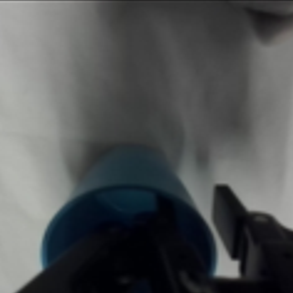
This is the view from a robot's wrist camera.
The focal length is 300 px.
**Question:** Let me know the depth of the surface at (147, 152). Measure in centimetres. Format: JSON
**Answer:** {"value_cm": 18.6}

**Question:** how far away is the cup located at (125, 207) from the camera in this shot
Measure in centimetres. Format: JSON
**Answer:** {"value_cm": 20.1}

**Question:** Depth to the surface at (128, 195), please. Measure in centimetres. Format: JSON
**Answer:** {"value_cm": 19.9}

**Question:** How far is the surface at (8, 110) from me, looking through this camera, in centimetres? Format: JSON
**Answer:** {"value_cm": 19.1}

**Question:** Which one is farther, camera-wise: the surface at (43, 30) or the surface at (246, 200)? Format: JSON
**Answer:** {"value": "surface at (246, 200)"}

